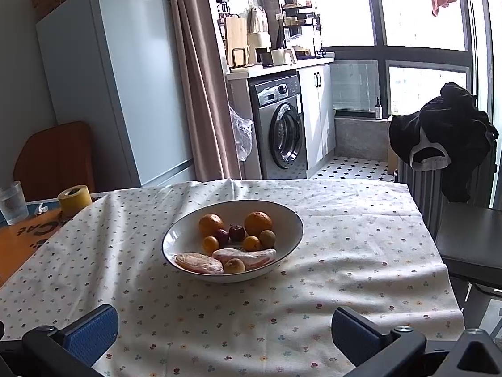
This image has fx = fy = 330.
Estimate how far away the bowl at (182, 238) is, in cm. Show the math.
Physical size ≈ 20.5 cm
Edge pixels: (162, 250), (302, 233)
Size in the image = √((302 − 162)² + (250 − 233)²) = 141 px
Depth = focal length × physical size ÷ size in the image = 330 × 20.5 ÷ 141 = 48.0 cm
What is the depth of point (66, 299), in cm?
46.9
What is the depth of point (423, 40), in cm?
207.0
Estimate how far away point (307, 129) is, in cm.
239.3
